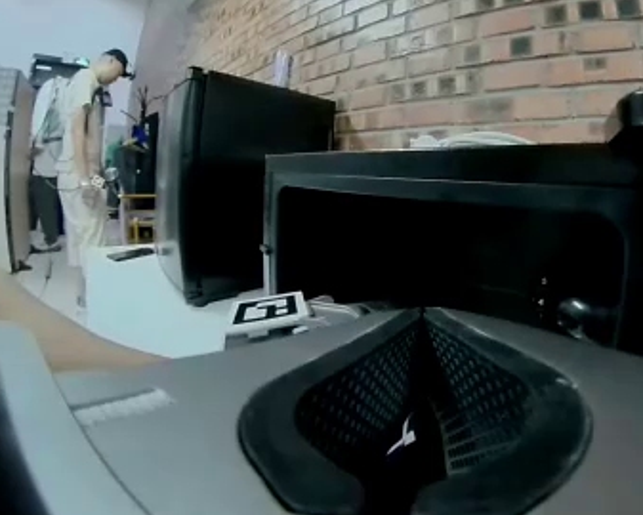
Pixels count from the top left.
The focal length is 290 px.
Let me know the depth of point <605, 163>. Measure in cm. About 7.8 centimetres.
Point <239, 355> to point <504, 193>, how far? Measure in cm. About 13.0 centimetres.
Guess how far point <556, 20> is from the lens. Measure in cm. About 26.9 centimetres.
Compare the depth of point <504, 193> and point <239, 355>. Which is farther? Point <504, 193>.
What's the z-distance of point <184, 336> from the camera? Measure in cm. About 53.0 centimetres.
